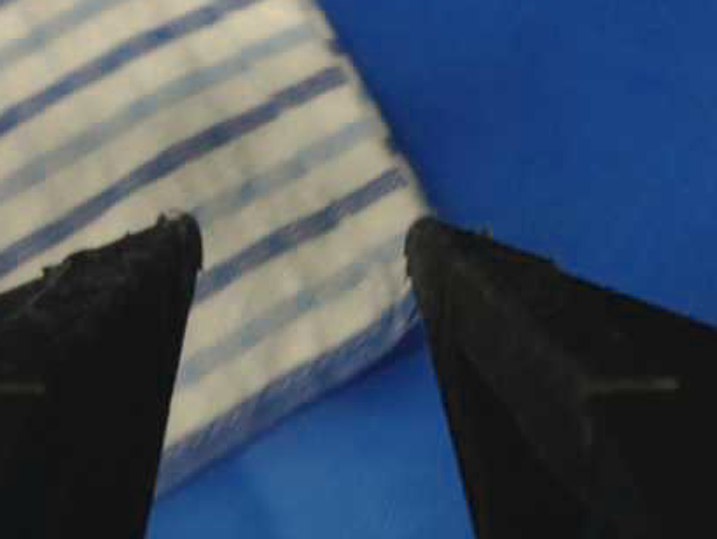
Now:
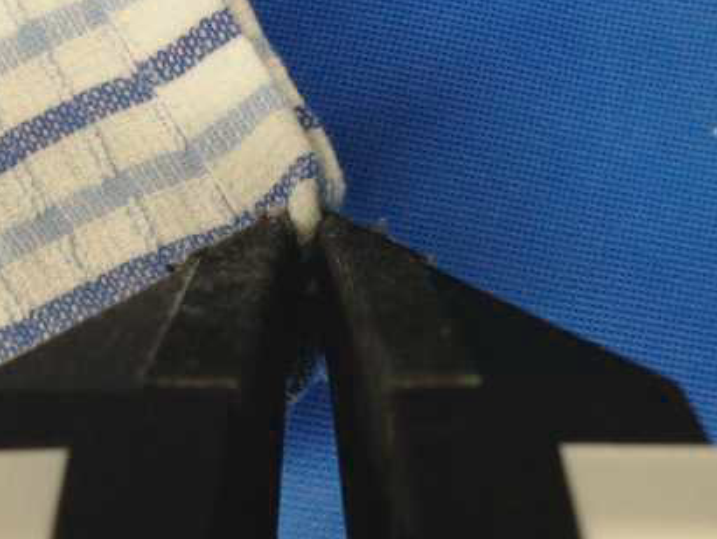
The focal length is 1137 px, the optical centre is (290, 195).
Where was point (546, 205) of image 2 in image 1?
[654, 237]
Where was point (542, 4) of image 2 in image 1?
[649, 63]
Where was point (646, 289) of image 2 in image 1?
out of view
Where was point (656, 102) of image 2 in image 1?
out of view
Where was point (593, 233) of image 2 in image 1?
[697, 263]
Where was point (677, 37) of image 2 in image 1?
out of view
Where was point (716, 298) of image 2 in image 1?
out of view
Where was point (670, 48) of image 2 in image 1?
out of view
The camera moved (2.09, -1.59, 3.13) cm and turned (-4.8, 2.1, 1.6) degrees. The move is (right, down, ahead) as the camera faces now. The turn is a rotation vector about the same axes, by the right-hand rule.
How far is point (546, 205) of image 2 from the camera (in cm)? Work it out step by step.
In image 1: (654, 237)
Lens distortion: small
Corrected for the turn = (654, 237) rotated by (4.8, -2.1, -1.6) degrees = (609, 132)
Parallax in y = 132 - 205 = -73 px
Pixels from centre = 132 - 195 = -63 px
Depth = (focal length · move down - pixels from centre · move ahead) / parallax = (1137 · (-1.59) - (-63) · 3.13) / (-73) = (-1807.83 - (-197.19)) / (-73) = -1610.64 / (-73) = 22.1 cm
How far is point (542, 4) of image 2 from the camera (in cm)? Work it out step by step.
In image 1: (649, 63)
Lens distortion: small
Corrected for the turn = (649, 63) rotated by (4.8, -2.1, -1.6) degrees = (603, -42)
Parallax in x = 603 - 542 = 61 px
Pixels from centre = 603 - 290 = 313 px
Depth = (focal length · move right - pixels from centre · move ahead) / parallax = (1137 · 2.09 - 313 · 3.13) / 61 = (2376.33 - 979.69) / 61 = 1396.64 / 61 = 22.9 cm
